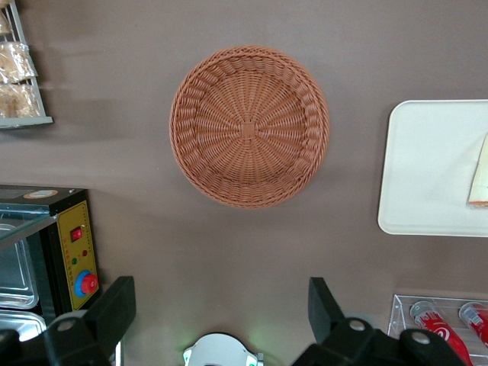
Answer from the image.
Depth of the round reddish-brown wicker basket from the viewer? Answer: 575 mm
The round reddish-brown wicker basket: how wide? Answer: 288 mm
